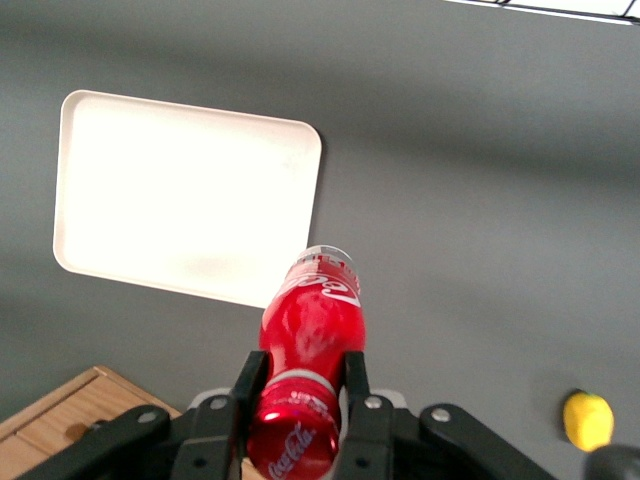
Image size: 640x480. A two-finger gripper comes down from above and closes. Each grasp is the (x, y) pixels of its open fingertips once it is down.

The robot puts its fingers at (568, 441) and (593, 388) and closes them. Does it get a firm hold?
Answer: Yes

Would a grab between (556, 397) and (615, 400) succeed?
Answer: Yes

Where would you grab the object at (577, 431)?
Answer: [[550, 417], [615, 415]]

